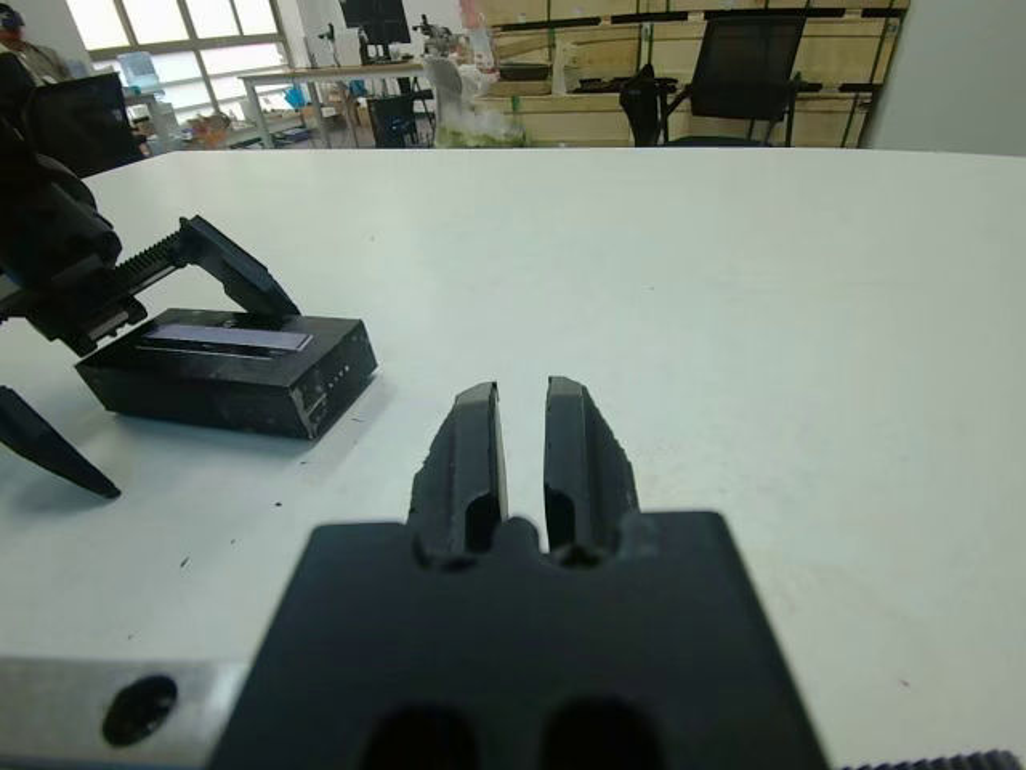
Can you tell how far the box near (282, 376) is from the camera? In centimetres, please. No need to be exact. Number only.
18
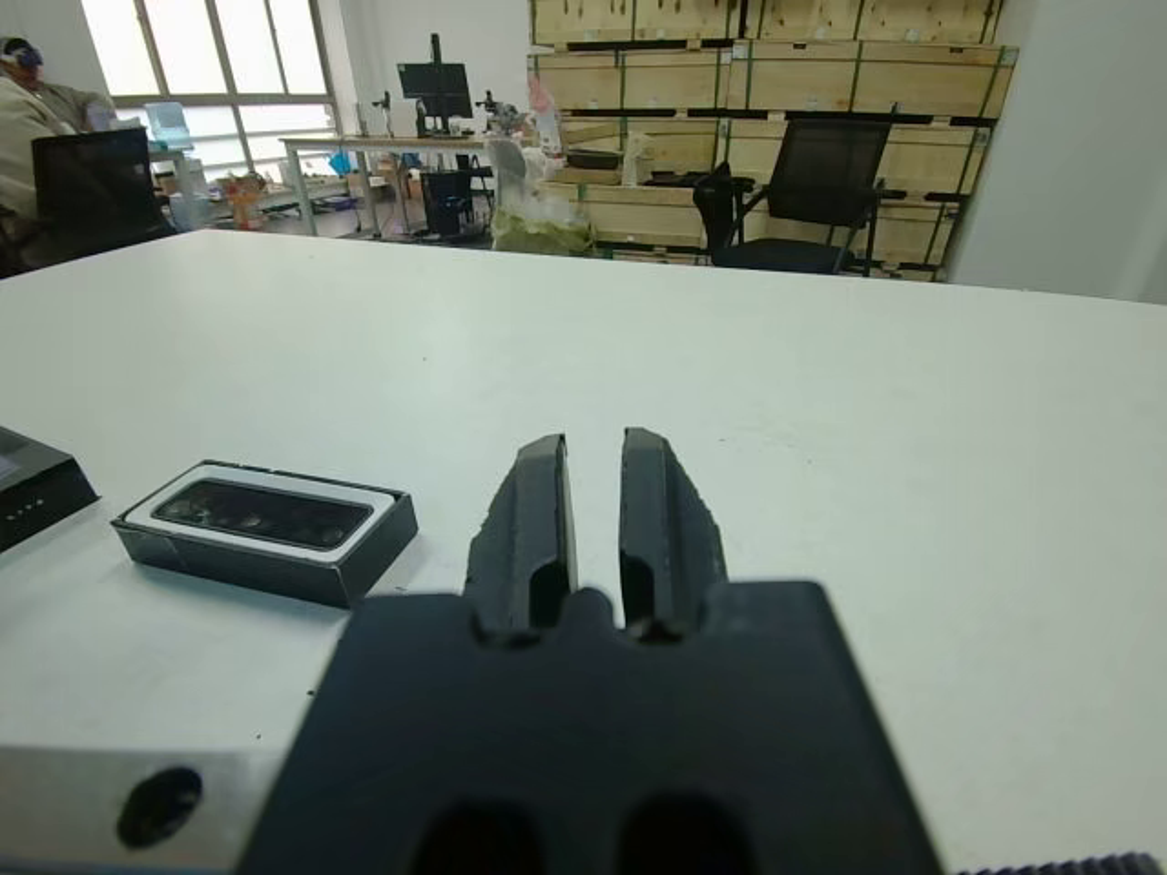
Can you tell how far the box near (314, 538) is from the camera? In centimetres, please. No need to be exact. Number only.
21
